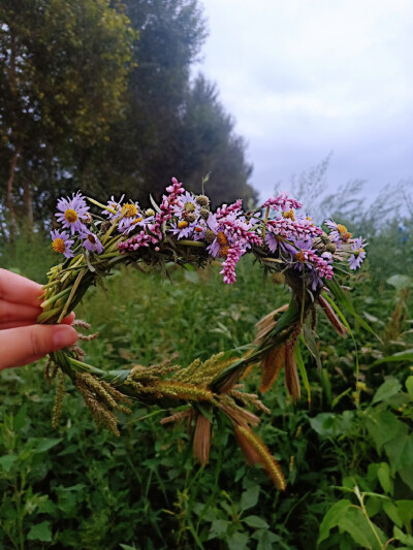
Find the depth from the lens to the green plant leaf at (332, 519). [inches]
35.4 in
